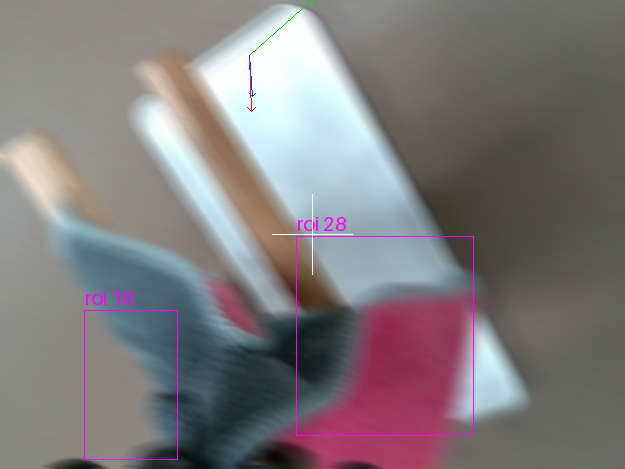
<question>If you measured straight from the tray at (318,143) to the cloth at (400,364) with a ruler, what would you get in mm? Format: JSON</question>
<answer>{"result_mm": 131}</answer>
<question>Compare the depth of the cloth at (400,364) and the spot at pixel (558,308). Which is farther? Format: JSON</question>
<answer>{"result": "spot at pixel (558,308)"}</answer>
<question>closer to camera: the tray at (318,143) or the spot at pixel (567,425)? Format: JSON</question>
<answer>{"result": "tray at (318,143)"}</answer>
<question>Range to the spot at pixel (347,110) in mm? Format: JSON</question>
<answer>{"result_mm": 262}</answer>
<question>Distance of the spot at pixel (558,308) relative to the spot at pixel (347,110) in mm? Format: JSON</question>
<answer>{"result_mm": 151}</answer>
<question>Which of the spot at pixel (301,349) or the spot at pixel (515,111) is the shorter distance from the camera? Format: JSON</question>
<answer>{"result": "spot at pixel (301,349)"}</answer>
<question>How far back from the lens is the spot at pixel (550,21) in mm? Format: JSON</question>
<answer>{"result_mm": 236}</answer>
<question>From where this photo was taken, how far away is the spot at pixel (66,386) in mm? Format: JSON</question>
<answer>{"result_mm": 391}</answer>
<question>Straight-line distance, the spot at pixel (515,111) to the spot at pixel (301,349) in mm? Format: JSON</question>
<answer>{"result_mm": 163}</answer>
